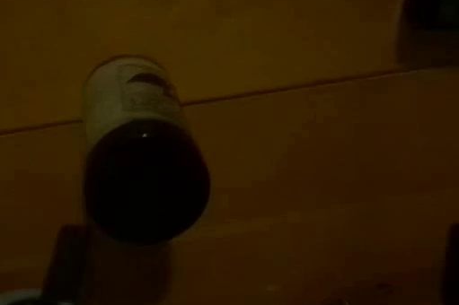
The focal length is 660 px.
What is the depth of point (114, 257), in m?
0.355
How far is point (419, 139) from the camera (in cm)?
33.7
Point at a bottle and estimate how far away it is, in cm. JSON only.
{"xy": [142, 151], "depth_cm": 23.2}
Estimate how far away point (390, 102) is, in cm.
32.5
